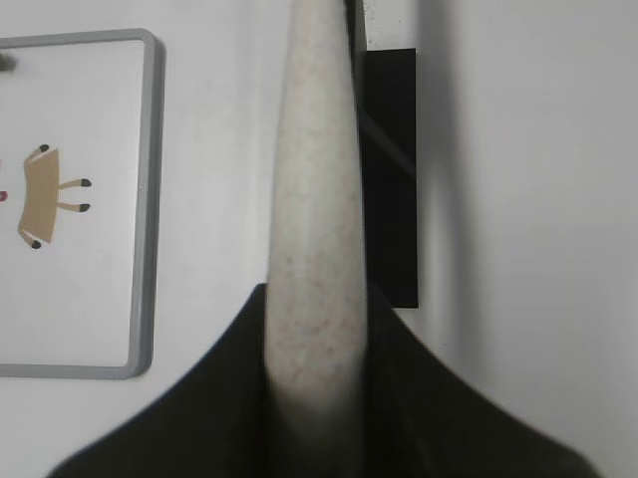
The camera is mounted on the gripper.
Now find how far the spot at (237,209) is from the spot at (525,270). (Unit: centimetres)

17.4 centimetres

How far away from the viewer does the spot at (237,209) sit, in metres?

0.304 metres

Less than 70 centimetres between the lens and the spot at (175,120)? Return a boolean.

True

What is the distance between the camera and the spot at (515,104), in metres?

0.289 metres

